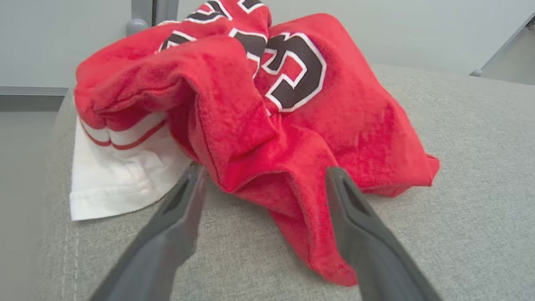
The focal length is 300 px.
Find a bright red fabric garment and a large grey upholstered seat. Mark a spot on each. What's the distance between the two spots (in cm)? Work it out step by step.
Bright red fabric garment: at (280, 109), depth ≈ 17.1 cm
Large grey upholstered seat: at (520, 235), depth ≈ 23.9 cm
Difference in the image plane ≈ 22.3 cm
Depth difference = 23.9 − 17.1 = 6.8 cm
Total distance = √(difference in the image plane² + depth difference²) = √(22.3² + 6.8²) = 23.3 cm
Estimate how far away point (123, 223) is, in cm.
17.8
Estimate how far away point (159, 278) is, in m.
0.068
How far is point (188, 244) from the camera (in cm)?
8.4
